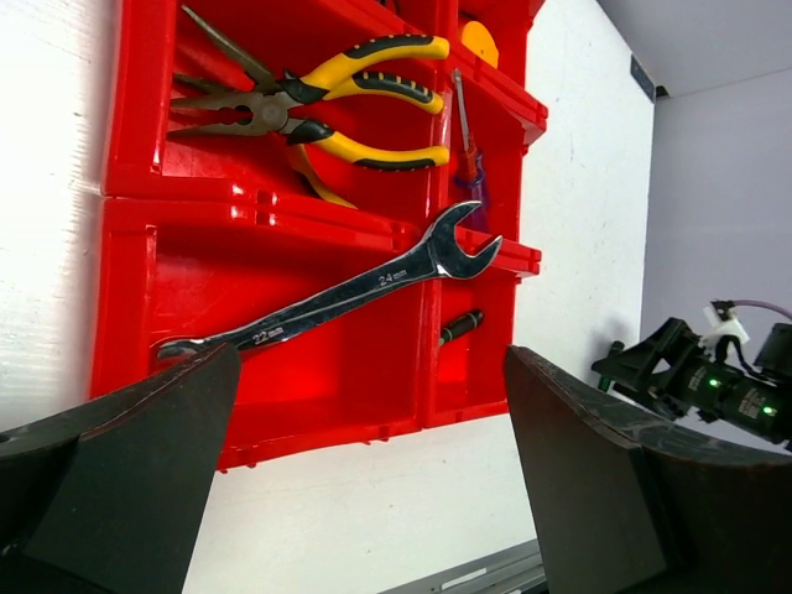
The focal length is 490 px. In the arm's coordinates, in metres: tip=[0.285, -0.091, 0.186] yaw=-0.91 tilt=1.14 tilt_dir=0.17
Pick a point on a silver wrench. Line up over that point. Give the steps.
Silver wrench: pixel (335, 297)
Spot straight below the gripper: (166, 341)
Offset right in the image ≈ 0.075 m
Offset up in the image ≈ 0.024 m
Image right, in the arm's axes = (cos(yaw), sin(yaw)) = (cos(-0.91), sin(-0.91)) = (0.614, -0.790)
Image up, in the arm's axes = (-sin(yaw), cos(yaw)) = (0.790, 0.614)
Move = offset right · image right + offset up · image up = 0.075 · (0.614, -0.790) + 0.024 · (0.790, 0.614) = (0.065, -0.045) m
Goal = tip + move = (0.285, -0.091) + (0.065, -0.045) = (0.350, -0.136) m
Length of the move = √(0.065² + (-0.045)²) = 0.079 m
Lined up to begin with (within 0.02 m)? 0.079 ≥ 0.02, so no
